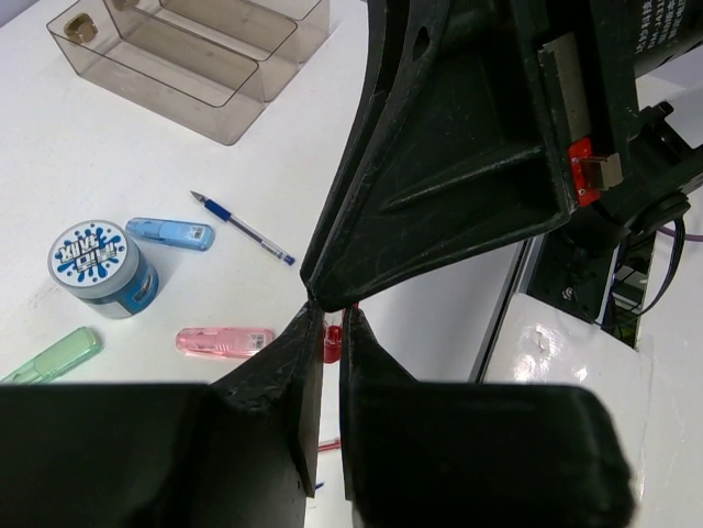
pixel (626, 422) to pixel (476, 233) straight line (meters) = 0.358
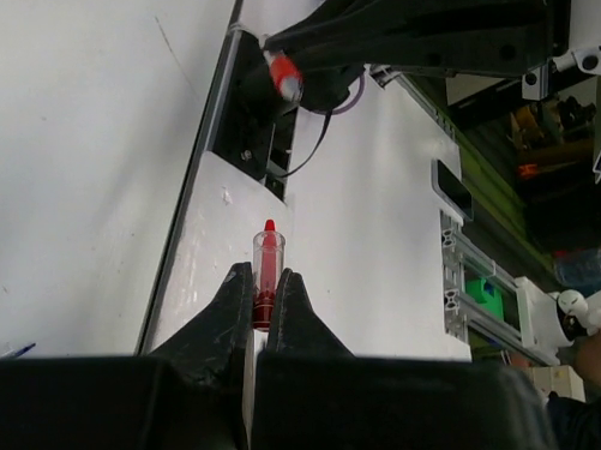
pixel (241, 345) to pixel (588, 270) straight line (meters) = 4.573
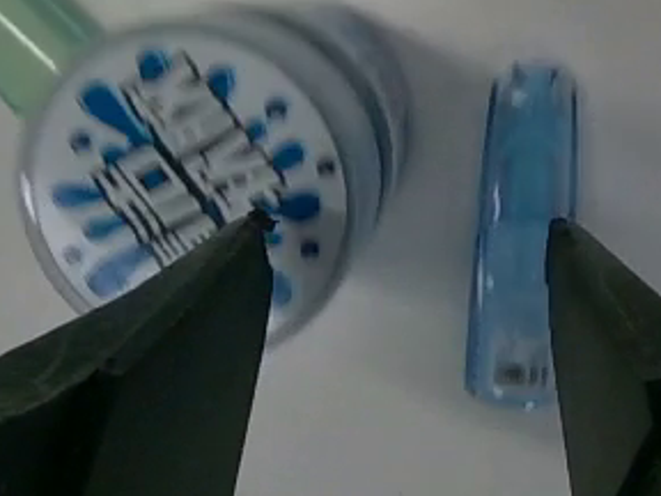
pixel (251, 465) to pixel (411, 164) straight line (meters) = 0.096
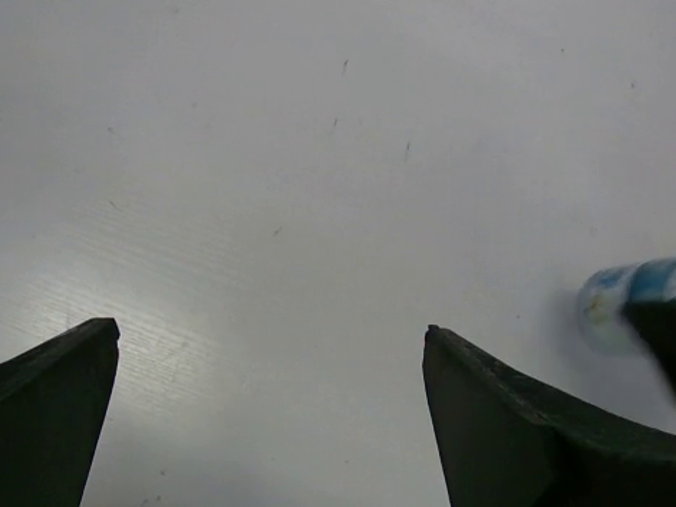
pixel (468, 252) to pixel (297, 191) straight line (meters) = 0.146
